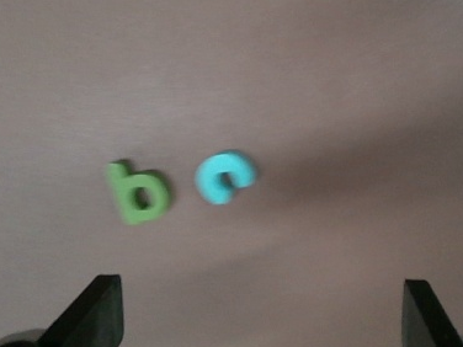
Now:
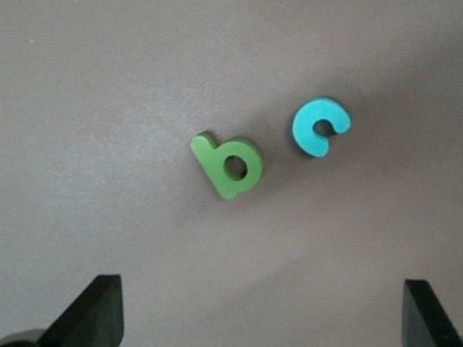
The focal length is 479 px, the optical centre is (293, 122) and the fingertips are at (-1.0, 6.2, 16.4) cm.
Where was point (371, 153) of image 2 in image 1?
[278, 201]
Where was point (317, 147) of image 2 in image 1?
[218, 195]
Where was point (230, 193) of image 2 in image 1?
[133, 220]
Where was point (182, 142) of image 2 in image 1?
[101, 164]
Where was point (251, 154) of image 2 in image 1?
[159, 189]
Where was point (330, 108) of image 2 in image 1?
[238, 163]
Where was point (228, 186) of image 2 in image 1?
[132, 213]
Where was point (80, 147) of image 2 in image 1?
[7, 148]
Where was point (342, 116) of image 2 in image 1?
[248, 171]
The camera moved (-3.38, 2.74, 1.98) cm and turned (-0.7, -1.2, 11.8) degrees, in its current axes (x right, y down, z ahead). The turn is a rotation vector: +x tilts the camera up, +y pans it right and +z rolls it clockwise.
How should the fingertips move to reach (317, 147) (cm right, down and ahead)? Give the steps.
Same point in image 1: (218, 195)
Lens distortion: small
Without the rotation = (218, 195) rotated by (0.7, 1.2, -11.8) degrees = (244, 202)
Parallax in x = 244 - 317 = -73 px
Pixels from centre = 244 - 293 = -49 px
Depth = (focal length × move right - pixels from centre × move ahead) / parallax = (479 × (-3.38) - (-49) × 1.98) / (-73) = (-1619.02 - (-97.02)) / (-73) = -1522 / (-73) = 20.8 cm
Right of the camera = (x - centre x) × depth / focal length = (317 - 293) × 20.8 / 479 = 1.0 cm
Down from the camera = (y - centre y) × depth / focal length = (147 - 122) × 20.8 / 479 = 1.1 cm
Offset = (right, down, depth) - fingertips = (1.0, 1.1, 20.8) - (-1.0, 6.2, 16.4) = (2.0, -5.1, 4.4) cm
Would the fingertips close on that exact spot? no
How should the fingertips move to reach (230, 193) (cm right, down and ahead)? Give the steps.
Same point in image 1: (133, 220)
Lens distortion: small
Without the rotation = (133, 220) rotated by (0.7, 1.2, -11.8) degrees = (167, 243)
Parallax in x = 167 - 230 = -63 px
Pixels from centre = 167 - 293 = -126 px
Depth = (focal length × move right - pixels from centre × move ahead) / parallax = (479 × (-3.38) - (-126) × 1.98) / (-63) = (-1619.02 - (-249.48)) / (-63) = -1369.54 / (-63) = 21.7 cm
Right of the camera = (x - centre x) × depth / focal length = (230 - 293) × 21.7 / 479 = -2.9 cm
Down from the camera = (y - centre y) × depth / focal length = (193 - 122) × 21.7 / 479 = 3.2 cm
Offset = (right, down, depth) - fingertips = (-2.9, 3.2, 21.7) - (-1.0, 6.2, 16.4) = (-1.9, -3.0, 5.3) cm
Would the fingertips close on that exact spot? no
